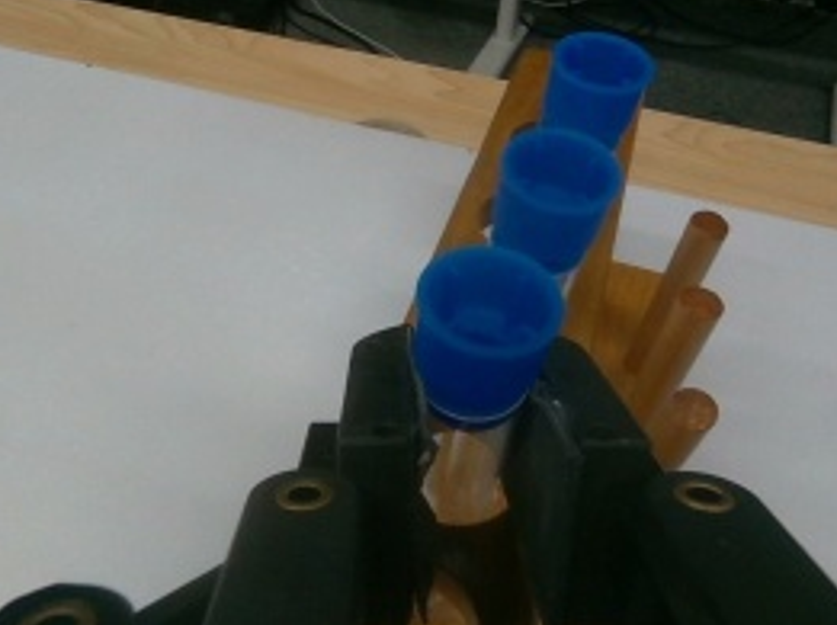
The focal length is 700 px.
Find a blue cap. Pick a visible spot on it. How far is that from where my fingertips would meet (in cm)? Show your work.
Where the fingertips would meet: pixel (448, 392), depth ~ 11.2 cm
Blue cap: pixel (492, 306), depth ~ 6.9 cm
Forward = object depth - fingertip depth = 6.9 - 11.2 = -4.3 cm
Right of the fingertips ~ 0.1 cm
Down from the fingertips ~ -1.1 cm
Distance = sqrt(forward**2 + right**2 + down**2) = sqrt((-4.3)**2 + 0.1**2 + (-1.1)**2) = 4.4 cm
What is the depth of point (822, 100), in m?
1.505
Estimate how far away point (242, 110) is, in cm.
32.6
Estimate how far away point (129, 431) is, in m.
0.214
